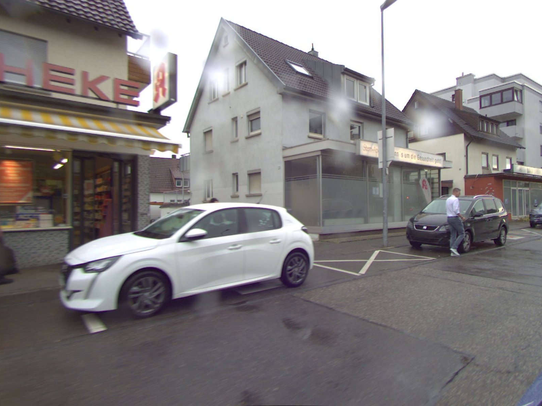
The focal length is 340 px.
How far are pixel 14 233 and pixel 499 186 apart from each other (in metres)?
26.6

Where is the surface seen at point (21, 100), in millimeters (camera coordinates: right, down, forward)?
(-4706, -1868, 6561)

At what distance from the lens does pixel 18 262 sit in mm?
7027

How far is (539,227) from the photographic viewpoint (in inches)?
679

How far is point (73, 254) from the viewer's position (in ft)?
14.9

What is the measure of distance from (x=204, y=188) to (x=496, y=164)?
25.6m

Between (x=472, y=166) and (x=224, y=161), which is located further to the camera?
(x=472, y=166)

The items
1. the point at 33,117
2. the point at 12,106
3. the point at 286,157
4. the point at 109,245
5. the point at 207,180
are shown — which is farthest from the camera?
the point at 207,180

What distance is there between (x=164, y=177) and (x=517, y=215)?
3802cm

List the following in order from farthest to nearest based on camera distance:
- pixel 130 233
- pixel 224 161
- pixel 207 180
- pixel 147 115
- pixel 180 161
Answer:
pixel 180 161 > pixel 207 180 > pixel 224 161 > pixel 147 115 > pixel 130 233

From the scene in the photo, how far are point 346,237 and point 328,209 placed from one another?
3.79 feet

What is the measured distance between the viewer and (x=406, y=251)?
963cm

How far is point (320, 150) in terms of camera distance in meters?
12.2

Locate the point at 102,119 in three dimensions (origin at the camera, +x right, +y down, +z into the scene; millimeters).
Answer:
(-3656, -1751, 7490)

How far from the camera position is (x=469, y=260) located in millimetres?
8301

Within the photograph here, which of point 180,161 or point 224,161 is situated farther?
point 180,161

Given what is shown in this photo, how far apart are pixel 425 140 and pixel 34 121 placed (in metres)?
27.1

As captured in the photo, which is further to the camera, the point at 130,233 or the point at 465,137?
the point at 465,137

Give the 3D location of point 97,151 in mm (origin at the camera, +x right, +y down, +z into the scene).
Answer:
(-4099, -1166, 8136)

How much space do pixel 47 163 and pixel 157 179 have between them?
30.5m

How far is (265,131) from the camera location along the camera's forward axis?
14916 millimetres

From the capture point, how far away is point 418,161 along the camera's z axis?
15222 mm

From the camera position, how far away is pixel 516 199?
80.2ft
